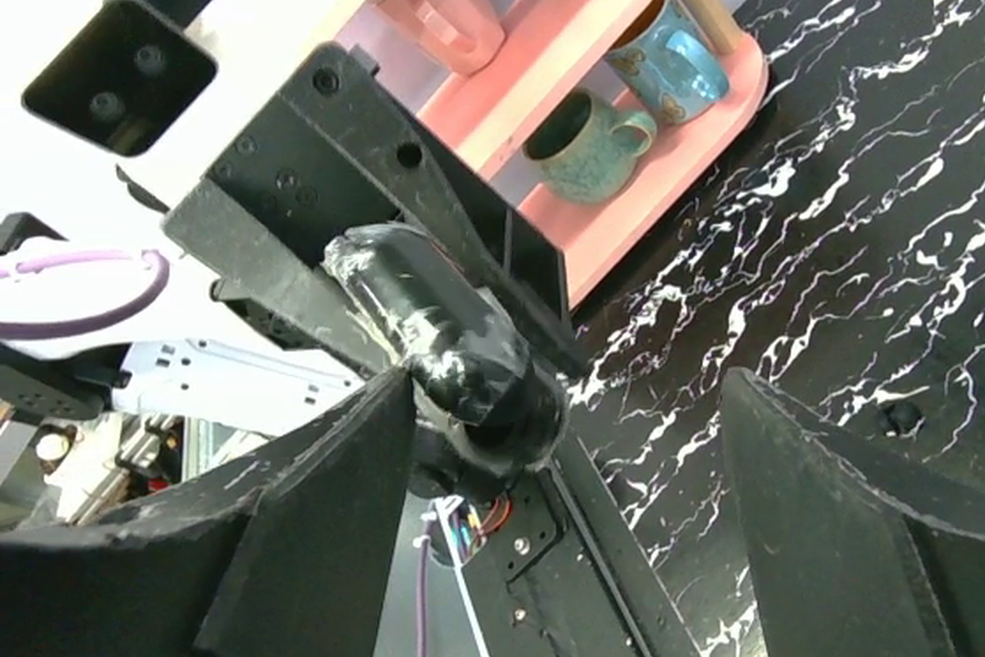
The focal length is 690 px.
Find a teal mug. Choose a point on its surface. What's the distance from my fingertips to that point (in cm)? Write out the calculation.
Where the fingertips would meet: at (563, 378), depth ~ 14.9 cm
Teal mug: at (586, 149), depth ~ 65.6 cm
Ahead = object depth - fingertip depth = 65.6 - 14.9 = 50.7 cm
Right of the fingertips ~ 1.6 cm
Down from the fingertips ~ -15.1 cm
Straight-line distance = sqrt(ahead**2 + right**2 + down**2) = sqrt(50.7**2 + 1.6**2 + (-15.1)**2) = 52.9 cm
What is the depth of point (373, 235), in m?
0.153
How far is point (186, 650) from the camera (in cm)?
6.3
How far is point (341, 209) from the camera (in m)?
0.216
